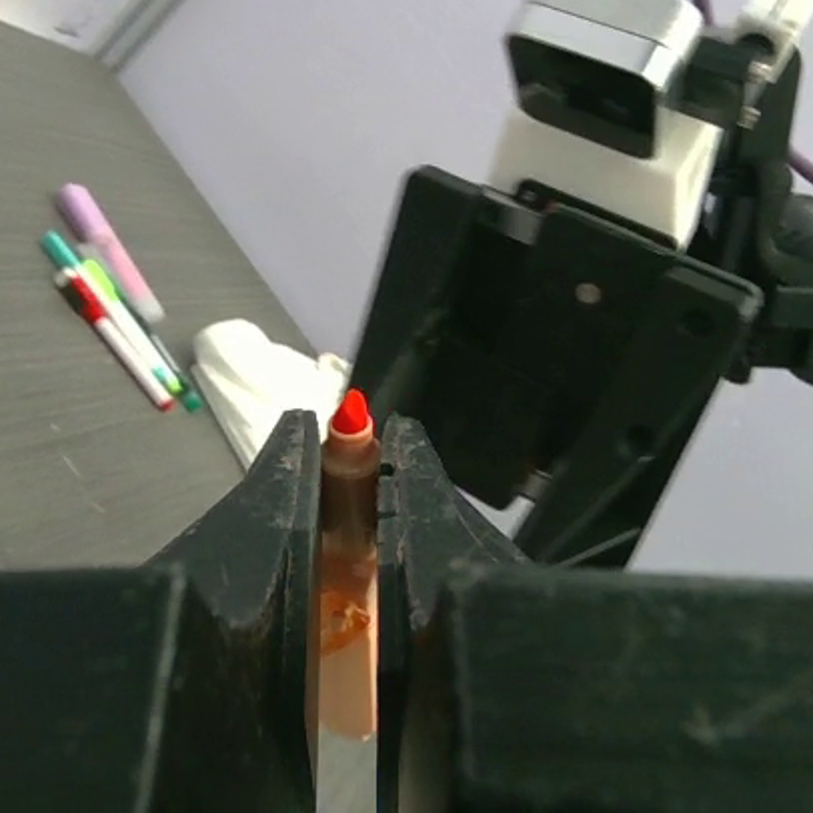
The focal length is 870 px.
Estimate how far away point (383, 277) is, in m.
0.244
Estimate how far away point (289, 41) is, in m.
0.845
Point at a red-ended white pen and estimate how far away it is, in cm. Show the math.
Position in the image: (69, 277)
Edge pixels: (62, 271), (171, 405)
Apparent size = √((171 - 62)² + (405 - 271)²) = 173 px
Actual size ≈ 10.9 cm
Depth = focal length × actual size / apparent size = 870 × 10.9 / 173 = 54.8 cm
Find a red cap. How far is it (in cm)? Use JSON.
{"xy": [357, 427], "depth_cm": 12.9}
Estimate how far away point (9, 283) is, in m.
0.515
